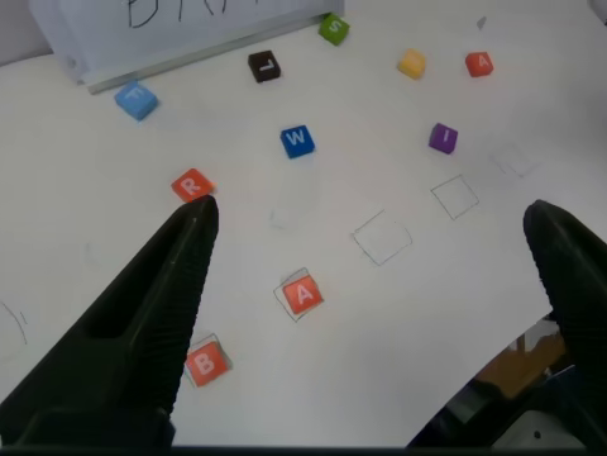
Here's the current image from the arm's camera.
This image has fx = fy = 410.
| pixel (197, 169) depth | 18 in |
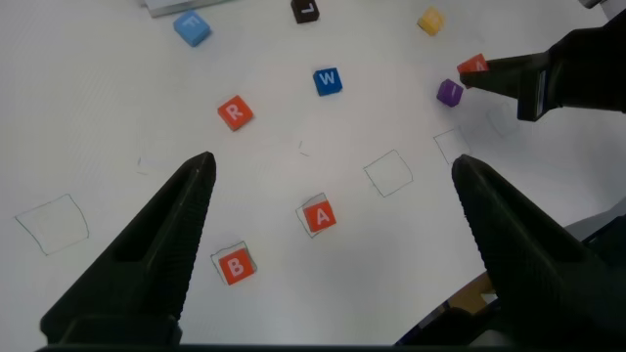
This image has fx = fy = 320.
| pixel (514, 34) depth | 21 in |
